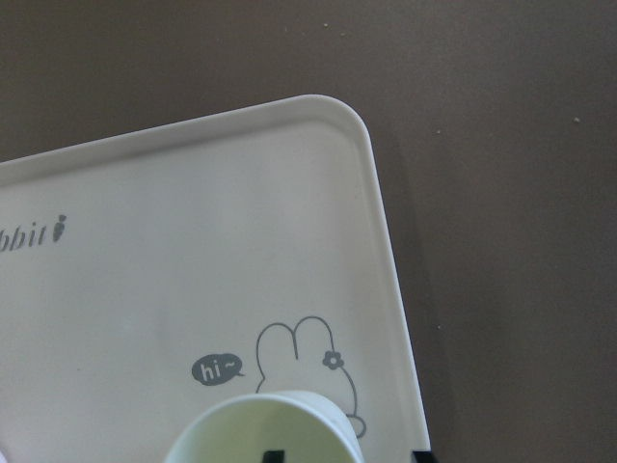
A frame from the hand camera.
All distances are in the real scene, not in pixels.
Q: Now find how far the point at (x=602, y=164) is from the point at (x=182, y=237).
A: About 23.2 centimetres
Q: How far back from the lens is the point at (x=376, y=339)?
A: About 23.2 centimetres
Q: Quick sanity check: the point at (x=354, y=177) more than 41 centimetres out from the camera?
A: Nope
